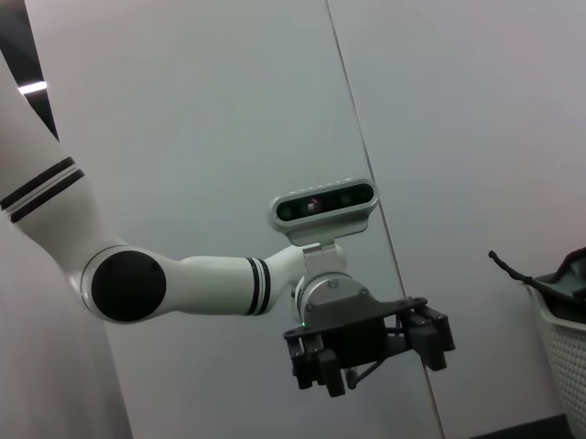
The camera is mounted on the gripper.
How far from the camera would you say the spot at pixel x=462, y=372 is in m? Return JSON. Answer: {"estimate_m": 0.751}
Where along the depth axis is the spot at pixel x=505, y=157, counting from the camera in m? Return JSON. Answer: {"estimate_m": 0.766}
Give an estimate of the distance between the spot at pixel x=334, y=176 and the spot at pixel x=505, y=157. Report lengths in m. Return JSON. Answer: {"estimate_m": 0.237}
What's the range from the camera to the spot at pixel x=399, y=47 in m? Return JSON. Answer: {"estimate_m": 0.753}
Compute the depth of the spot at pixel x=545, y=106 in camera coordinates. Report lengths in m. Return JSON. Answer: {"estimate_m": 0.770}
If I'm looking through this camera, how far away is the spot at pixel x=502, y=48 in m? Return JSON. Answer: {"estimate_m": 0.764}
